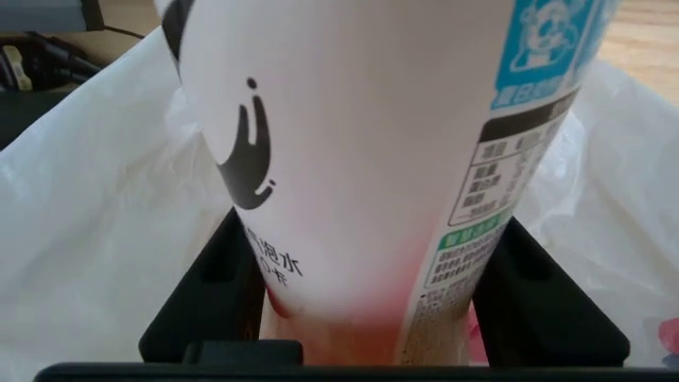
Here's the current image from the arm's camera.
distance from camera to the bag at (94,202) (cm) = 11
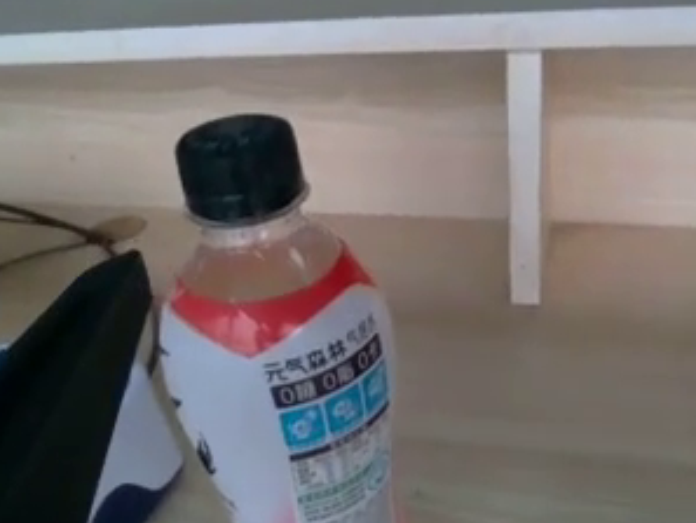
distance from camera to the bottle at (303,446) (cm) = 19
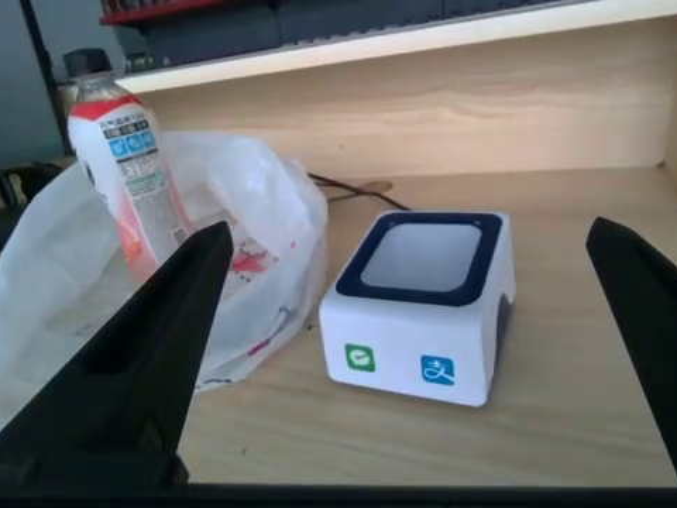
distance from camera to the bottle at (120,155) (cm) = 36
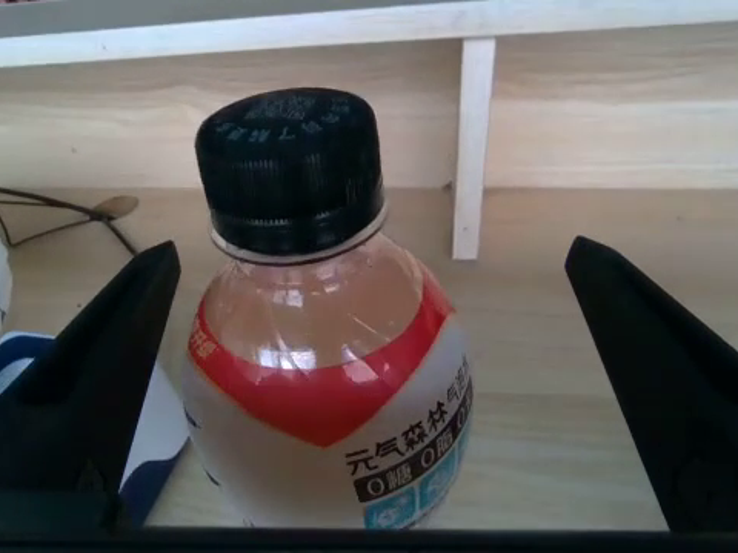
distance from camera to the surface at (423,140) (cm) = 41
